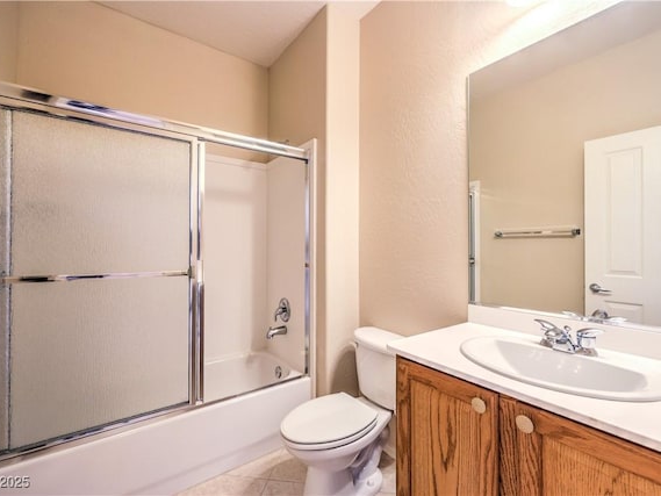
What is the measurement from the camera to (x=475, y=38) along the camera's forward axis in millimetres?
1299

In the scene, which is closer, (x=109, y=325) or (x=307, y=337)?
(x=109, y=325)

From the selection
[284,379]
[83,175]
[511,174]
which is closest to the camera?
[511,174]

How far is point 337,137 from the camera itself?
1.81m

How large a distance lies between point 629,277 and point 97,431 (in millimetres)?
2126

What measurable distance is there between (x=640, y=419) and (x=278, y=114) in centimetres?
246

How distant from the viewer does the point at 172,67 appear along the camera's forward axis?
2.10 metres

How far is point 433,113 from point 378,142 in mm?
381

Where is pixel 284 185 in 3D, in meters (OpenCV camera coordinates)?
(-0.34, -0.46, 2.19)

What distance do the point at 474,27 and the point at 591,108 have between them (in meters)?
0.64

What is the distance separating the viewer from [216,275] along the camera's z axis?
2237 mm

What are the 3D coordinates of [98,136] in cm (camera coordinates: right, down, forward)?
(-111, -53, 143)

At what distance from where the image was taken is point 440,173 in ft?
4.69

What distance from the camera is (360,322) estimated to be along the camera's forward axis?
190 cm

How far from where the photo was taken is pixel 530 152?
3.79ft

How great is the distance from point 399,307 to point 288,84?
1776mm

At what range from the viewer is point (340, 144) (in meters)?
1.82

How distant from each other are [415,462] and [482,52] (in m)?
1.63

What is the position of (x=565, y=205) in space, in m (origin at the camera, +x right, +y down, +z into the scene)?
(0.85, -0.16, 1.06)

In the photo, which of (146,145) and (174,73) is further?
(174,73)

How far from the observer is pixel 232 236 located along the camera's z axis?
2308mm

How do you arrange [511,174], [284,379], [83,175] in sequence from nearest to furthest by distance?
[511,174] → [83,175] → [284,379]
